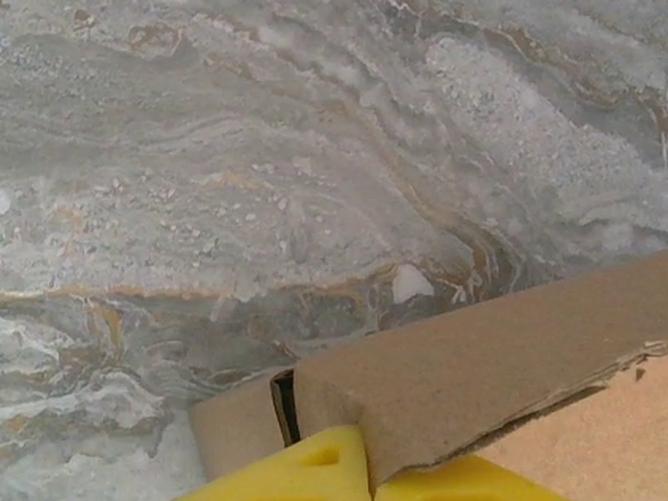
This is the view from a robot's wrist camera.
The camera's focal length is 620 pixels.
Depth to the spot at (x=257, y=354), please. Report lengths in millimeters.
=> Its depth is about 271 mm.
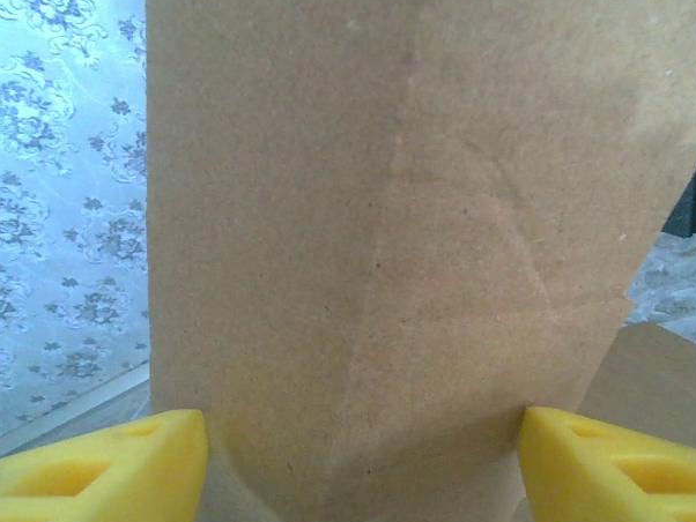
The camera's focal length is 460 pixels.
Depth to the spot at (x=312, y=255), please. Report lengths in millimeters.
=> Its depth is about 61 mm.
